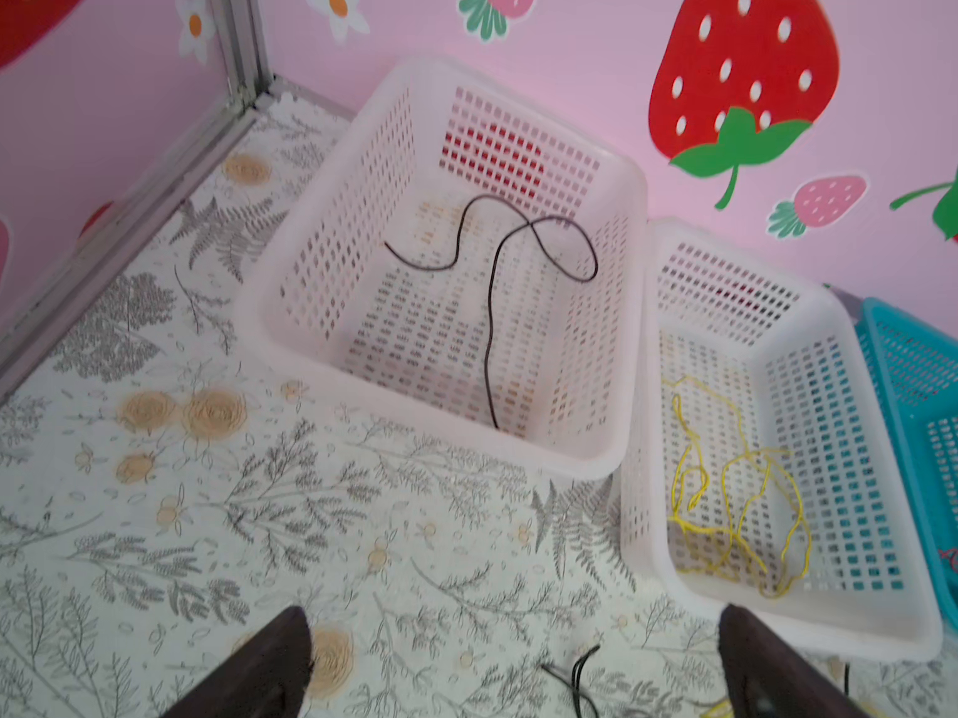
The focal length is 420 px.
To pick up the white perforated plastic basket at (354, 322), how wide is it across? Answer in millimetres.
264 millimetres
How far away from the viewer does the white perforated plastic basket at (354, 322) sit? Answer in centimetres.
37.3 centimetres
